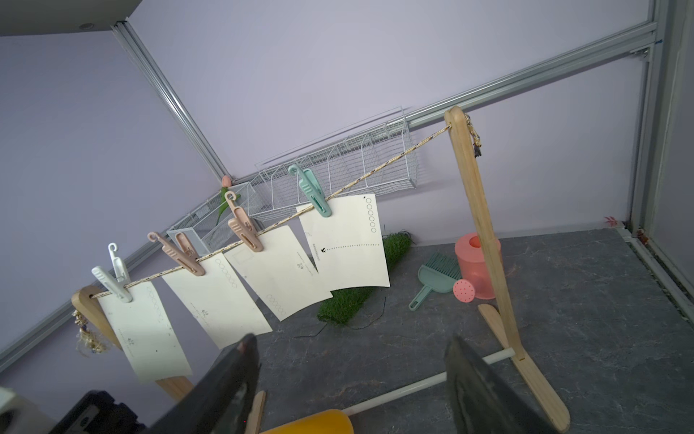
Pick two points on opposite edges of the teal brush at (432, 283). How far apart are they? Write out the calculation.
Physical size ~ 9.2 cm
Endpoints: (419, 270), (442, 293)
Size in pixels = sqrt((442 - 419)**2 + (293 - 270)**2) = 33 px
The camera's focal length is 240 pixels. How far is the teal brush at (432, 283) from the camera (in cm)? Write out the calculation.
Depth = focal length * physical size / size in pixels = 240 * 9.2 / 33 = 66.9 cm
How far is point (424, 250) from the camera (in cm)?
78.7
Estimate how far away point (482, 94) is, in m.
0.530
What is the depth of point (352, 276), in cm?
35.0
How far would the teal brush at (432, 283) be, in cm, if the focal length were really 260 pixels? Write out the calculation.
Depth = focal length * physical size / size in pixels = 260 * 9.2 / 33 = 72.5 cm
